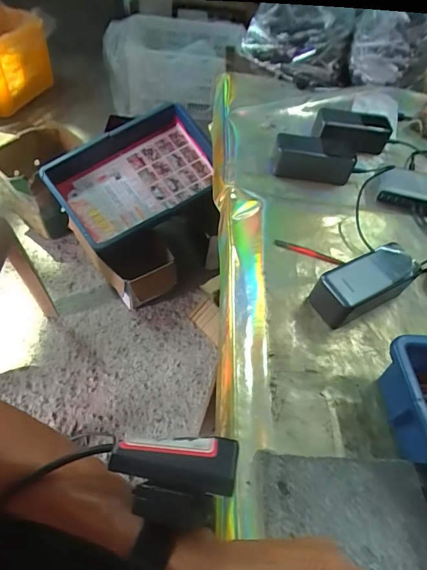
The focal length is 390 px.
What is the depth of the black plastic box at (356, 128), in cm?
69.0
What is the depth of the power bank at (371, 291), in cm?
48.4
